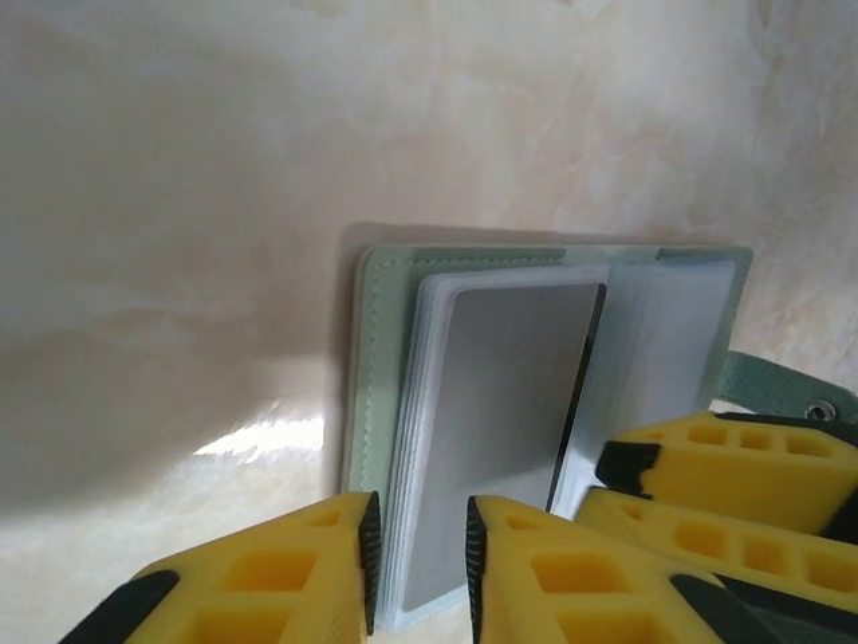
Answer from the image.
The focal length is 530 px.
Compute the distance along the gripper's forward axis from the finger tips to the grey credit card located at x=516, y=404.
Options: 0.100 meters | 0.218 meters | 0.046 meters | 0.475 meters
0.046 meters
How far must I translate sideways so my jaws align with the grey credit card located at x=516, y=404?
Options: 0.024 meters to the left | 0.024 meters to the right
0.024 meters to the right
